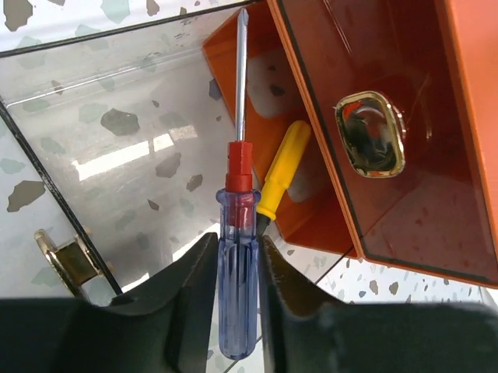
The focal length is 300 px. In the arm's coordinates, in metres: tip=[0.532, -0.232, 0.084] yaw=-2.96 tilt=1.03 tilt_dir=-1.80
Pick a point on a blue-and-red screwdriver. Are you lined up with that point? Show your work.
Blue-and-red screwdriver: at (237, 254)
Spot straight below the gripper: (186, 230)
Error right in the image ≈ -0.009 m (as if seen from straight overhead; perspective puts the point's pixel right of the landing spot)
Error up in the image ≈ -0.005 m
Image right, in the arm's axes = (cos(yaw), sin(yaw)) = (cos(-2.96), sin(-2.96)) = (-0.984, -0.181)
Image up, in the arm's axes = (-sin(yaw), cos(yaw)) = (0.181, -0.984)
Move = error right × image right + error up × image up = -0.009 × (-0.984, -0.181) + (-0.005) × (0.181, -0.984) = (0.008, 0.007) m
New position = tip + move = (0.532, -0.232) + (0.008, 0.007) = (0.540, -0.225) m
Length of the move = √(0.008² + 0.007²) = 0.011 m
Lined up (within 0.02 m)? 0.011 < 0.02, so yes
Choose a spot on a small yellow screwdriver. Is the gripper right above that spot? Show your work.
Small yellow screwdriver: at (278, 178)
Spot straight below the gripper: (186, 230)
Error right in the image ≈ 0.064 m
Error up in the image ≈ 0.036 m
Image right, in the arm's axes = (cos(yaw), sin(yaw)) = (cos(-2.96), sin(-2.96)) = (-0.984, -0.181)
Image up, in the arm's axes = (-sin(yaw), cos(yaw)) = (0.181, -0.984)
Move = error right × image right + error up × image up = 0.064 × (-0.984, -0.181) + 0.036 × (0.181, -0.984) = (-0.056, -0.047) m
New position = tip + move = (0.532, -0.232) + (-0.056, -0.047) = (0.476, -0.279) m
Length of the move = √((-0.056)² + (-0.047)²) = 0.073 m
Lined up (within 0.02 m)? 0.073 ≥ 0.02, so no
